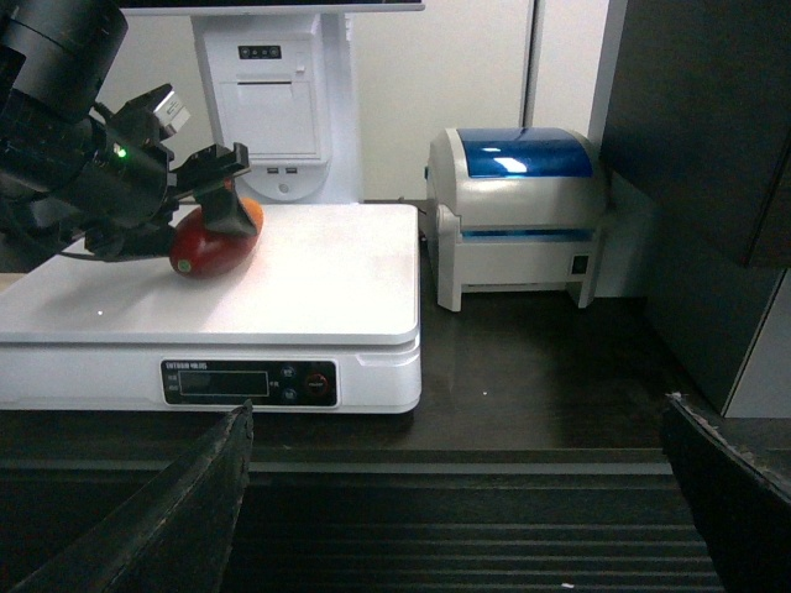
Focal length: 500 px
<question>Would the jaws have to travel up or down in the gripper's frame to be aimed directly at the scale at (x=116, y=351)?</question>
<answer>down</answer>
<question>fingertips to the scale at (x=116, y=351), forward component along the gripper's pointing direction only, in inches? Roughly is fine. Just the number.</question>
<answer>9</answer>
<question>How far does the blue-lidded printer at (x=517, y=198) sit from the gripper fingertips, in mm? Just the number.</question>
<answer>419</answer>
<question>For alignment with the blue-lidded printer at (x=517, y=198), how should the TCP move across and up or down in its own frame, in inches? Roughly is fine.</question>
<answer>4 right, 3 down</answer>
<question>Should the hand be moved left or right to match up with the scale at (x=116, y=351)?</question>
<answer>left</answer>
